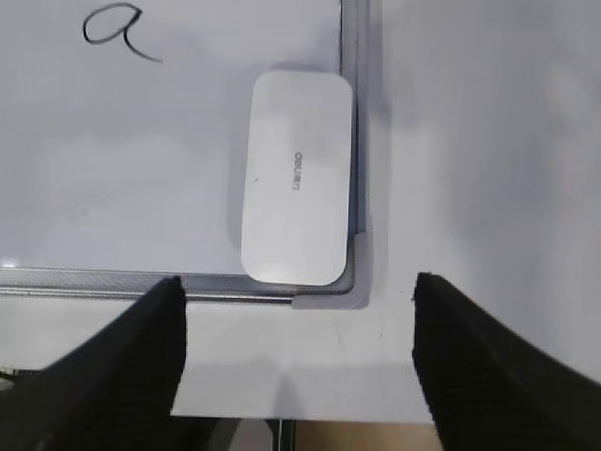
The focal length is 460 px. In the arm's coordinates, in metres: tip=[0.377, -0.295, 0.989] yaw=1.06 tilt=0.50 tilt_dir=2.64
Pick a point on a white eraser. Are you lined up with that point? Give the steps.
White eraser: pixel (295, 220)
Going straight down, the gripper lands at: (294, 272)
Gap right in the picture ≈ 0.001 m
Gap up in the picture ≈ 0.029 m
Picture right, in the arm's axes = (cos(yaw), sin(yaw)) = (cos(1.06), sin(1.06)) = (0.489, 0.872)
Picture up, in the arm's axes = (-sin(yaw), cos(yaw)) = (-0.872, 0.489)
Move = gap right × picture right + gap up × picture up = 0.001 × (0.489, 0.872) + 0.029 × (-0.872, 0.489) = (-0.025, 0.015) m
Target = tip + move = (0.377, -0.295) + (-0.025, 0.015) = (0.352, -0.280) m
Length of the move = √((-0.025)² + 0.015²) = 0.029 m
Lined up (within 0.02 m)? 0.029 ≥ 0.02, so no
